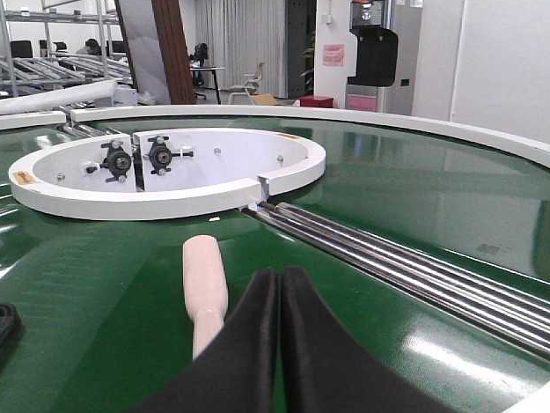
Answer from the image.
Where along the depth axis is the spot at <392, 244>, counting from the camera?
around 59.6 centimetres
Q: distance between the spot at <429, 289> and the spot at <200, 334>?
around 28.5 centimetres
I need to know: is the spot at <138, 323> over 30 centimetres from the camera? Reply YES or NO.
YES
Is the spot at <245, 114> further back in the scene than the spot at <282, 159>? Reply YES or NO.
YES
Tell me how far into the scene the spot at <106, 379> sits, measured from the camera.
around 36.0 centimetres
How far into the scene is the spot at <429, 289>, counting from the camera?
around 48.6 centimetres
